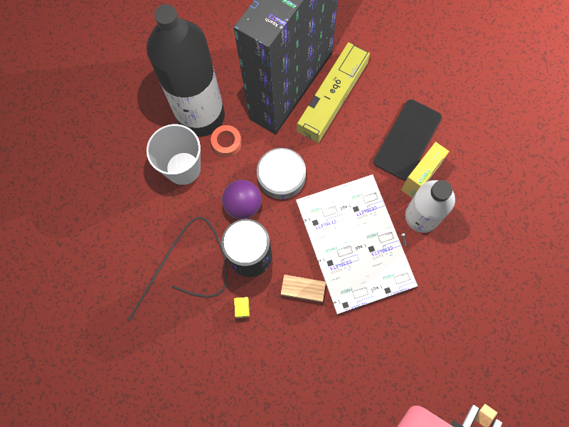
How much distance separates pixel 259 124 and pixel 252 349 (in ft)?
1.30

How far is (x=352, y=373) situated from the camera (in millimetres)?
974

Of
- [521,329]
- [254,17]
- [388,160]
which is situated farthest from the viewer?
[388,160]

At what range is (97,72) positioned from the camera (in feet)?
3.71

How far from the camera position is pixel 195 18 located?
115.8 centimetres

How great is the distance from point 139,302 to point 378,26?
670 millimetres

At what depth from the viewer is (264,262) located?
95.7 centimetres

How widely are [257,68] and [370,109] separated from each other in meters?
0.29

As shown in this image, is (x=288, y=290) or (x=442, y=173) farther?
(x=442, y=173)

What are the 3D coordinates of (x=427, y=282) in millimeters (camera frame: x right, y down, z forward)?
(240, 115, 1012)

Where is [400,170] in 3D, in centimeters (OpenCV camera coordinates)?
(20.4, -7.5, 105.8)

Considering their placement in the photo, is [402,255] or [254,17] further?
[402,255]

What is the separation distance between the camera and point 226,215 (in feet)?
3.44

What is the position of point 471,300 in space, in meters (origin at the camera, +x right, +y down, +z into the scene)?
(0.311, 0.145, 1.003)

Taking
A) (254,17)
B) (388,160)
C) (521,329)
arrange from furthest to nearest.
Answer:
(388,160), (521,329), (254,17)

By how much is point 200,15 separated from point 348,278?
0.58 meters

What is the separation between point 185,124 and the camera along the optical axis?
104.6 centimetres

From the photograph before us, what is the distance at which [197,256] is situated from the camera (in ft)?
3.38

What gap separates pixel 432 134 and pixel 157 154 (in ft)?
1.58

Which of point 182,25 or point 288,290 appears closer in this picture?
point 182,25

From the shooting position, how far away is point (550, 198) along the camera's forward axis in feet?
3.44

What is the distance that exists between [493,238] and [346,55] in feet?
1.35

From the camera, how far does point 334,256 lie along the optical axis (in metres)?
1.02
